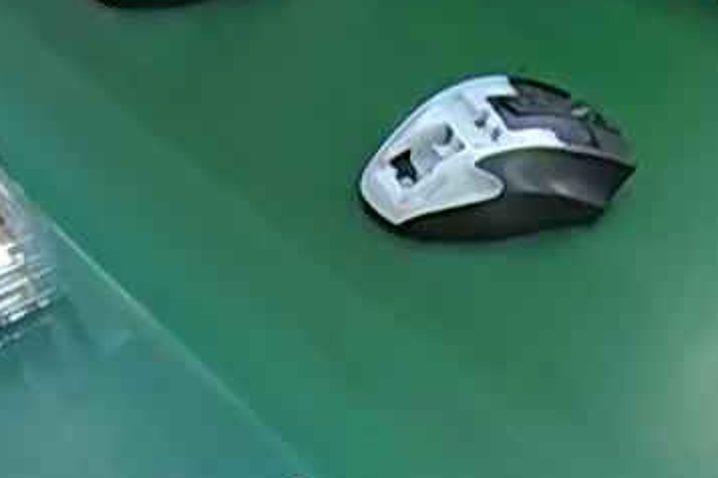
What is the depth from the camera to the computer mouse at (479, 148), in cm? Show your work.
Edges: (357, 186), (626, 140)
Real size parallel to the image plane ~ 11.7 cm
Size in the image = sqrt((626 - 357)**2 + (186 - 140)**2) = 273 px
Focal length ~ 1140 px
Depth = focal length * real size / size in the image = 1140 * 11.7 / 273 = 48.9 cm
